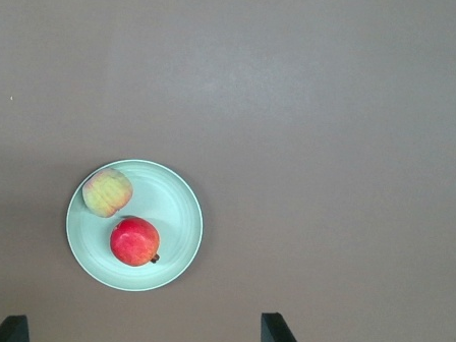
true width of the red fruit located at column 133, row 237 = 76 millimetres
the yellowish-green fruit located at column 109, row 187 aperture needed = 75 millimetres
the plate located at column 163, row 200 width estimate = 225 millimetres
the yellowish-green fruit located at column 109, row 187 observed depth = 599 millimetres
